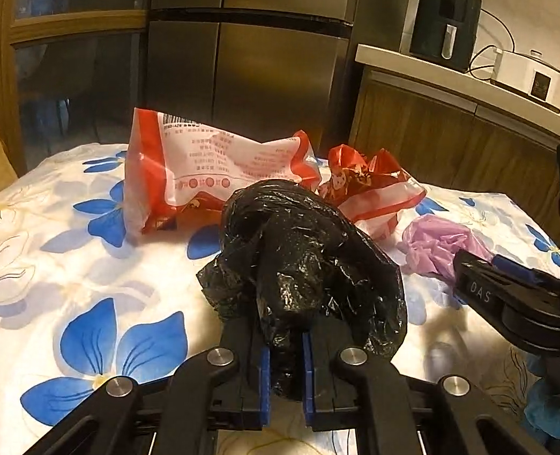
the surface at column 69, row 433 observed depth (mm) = 48
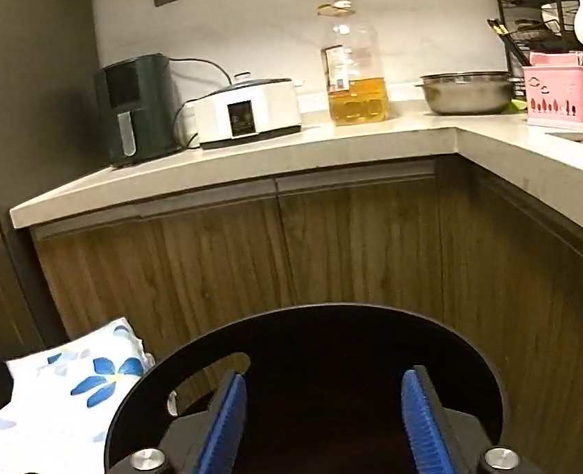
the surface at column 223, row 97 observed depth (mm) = 977
